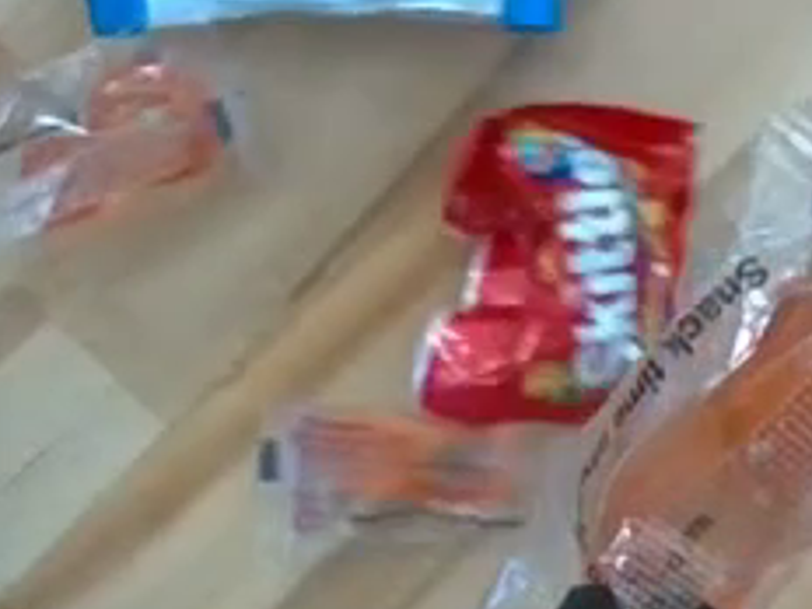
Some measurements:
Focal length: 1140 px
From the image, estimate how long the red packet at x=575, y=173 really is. about 6.3 cm
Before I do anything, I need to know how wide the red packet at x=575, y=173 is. about 4.0 cm
